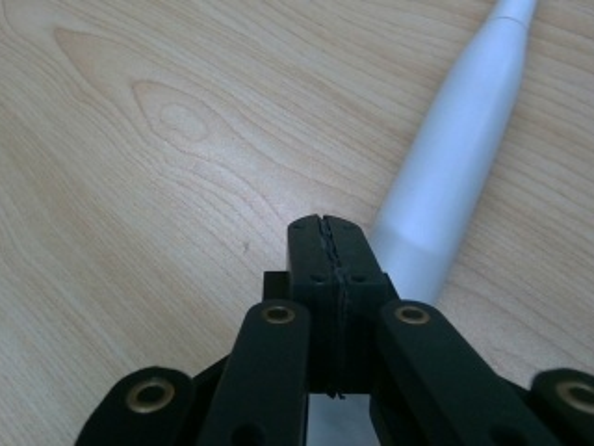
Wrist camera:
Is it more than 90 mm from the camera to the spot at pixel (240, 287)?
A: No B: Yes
B: Yes
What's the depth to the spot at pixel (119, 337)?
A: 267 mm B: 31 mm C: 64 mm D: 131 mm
D: 131 mm
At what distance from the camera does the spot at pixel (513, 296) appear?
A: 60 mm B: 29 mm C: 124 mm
C: 124 mm
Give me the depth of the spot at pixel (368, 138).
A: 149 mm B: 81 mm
A: 149 mm
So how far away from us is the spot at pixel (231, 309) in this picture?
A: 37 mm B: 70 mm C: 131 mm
C: 131 mm
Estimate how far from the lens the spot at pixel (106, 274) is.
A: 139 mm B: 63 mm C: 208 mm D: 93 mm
A: 139 mm
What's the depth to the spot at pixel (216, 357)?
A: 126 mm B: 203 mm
A: 126 mm
